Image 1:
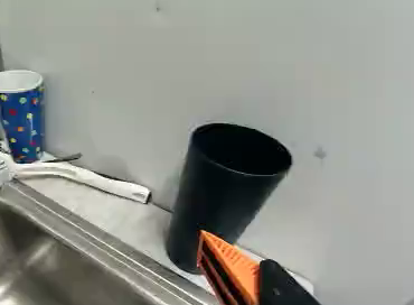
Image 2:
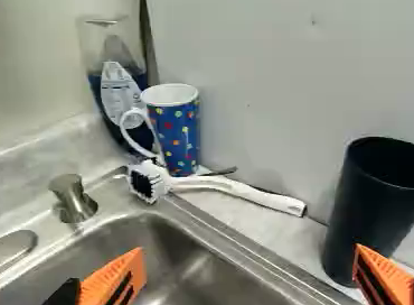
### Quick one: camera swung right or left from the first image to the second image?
Left

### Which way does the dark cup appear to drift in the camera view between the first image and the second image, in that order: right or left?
Right

